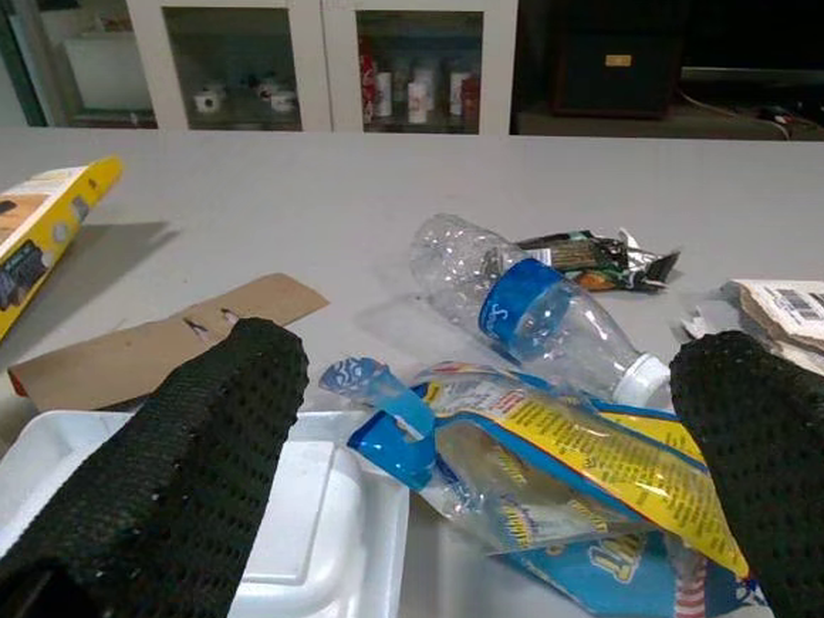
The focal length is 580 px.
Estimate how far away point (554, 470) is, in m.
0.177
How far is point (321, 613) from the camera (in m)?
0.162
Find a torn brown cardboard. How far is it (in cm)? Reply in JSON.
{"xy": [118, 367], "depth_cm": 27.6}
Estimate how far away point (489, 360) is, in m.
0.302
